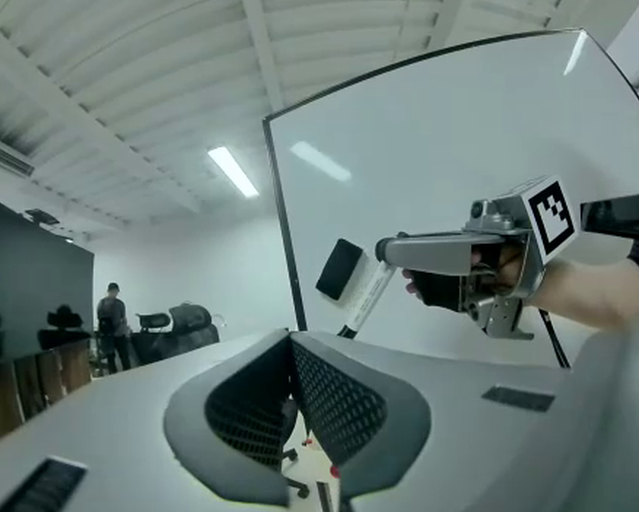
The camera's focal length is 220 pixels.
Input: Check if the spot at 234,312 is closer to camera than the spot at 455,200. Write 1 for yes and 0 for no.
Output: 0
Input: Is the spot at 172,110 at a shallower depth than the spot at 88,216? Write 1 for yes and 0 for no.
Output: 1
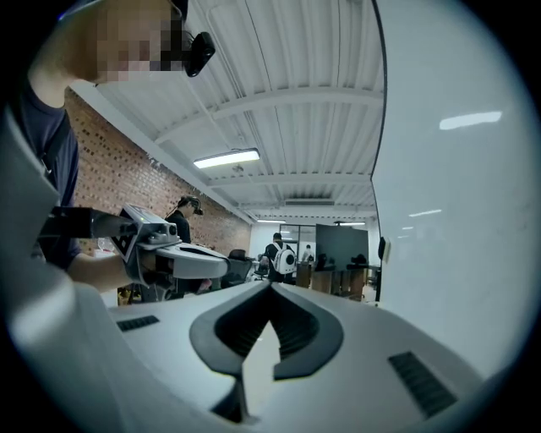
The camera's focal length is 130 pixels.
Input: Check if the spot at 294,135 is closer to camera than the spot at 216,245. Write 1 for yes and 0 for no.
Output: 1
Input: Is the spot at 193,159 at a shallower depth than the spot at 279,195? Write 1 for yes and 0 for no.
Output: 1
